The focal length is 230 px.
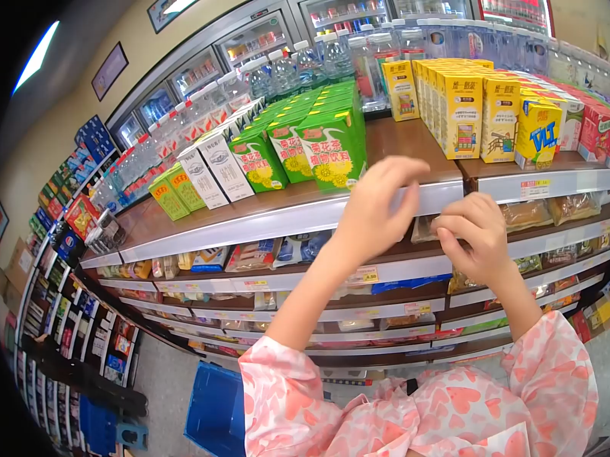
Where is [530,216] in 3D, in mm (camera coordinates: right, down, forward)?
(443, -29, 301)

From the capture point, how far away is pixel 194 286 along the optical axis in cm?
61.9

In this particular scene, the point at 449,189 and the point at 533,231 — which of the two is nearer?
the point at 449,189

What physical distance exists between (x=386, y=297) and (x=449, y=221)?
0.407 m

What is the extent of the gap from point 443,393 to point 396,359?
3.610 feet

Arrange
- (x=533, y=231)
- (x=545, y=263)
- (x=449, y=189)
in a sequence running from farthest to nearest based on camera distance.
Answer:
(x=545, y=263), (x=533, y=231), (x=449, y=189)

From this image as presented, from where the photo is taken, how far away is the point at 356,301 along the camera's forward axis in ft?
1.940

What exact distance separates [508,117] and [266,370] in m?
0.479

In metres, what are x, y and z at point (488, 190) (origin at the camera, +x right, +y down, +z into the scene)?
(0.246, -0.055, 0.243)

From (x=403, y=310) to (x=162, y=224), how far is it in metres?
0.922

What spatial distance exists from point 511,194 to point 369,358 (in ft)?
3.855

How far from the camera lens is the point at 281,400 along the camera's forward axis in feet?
0.748

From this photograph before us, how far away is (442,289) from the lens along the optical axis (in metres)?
0.505

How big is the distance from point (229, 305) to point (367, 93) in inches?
30.00

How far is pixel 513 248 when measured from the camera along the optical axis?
0.316 meters

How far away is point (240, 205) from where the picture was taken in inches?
17.07

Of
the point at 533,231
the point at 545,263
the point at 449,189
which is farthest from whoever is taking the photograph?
the point at 545,263

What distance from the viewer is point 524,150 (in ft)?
0.663

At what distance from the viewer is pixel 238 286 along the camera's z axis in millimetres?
544

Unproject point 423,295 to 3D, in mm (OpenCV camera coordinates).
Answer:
(296, 171, 523)

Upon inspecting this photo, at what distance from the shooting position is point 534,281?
0.409 metres
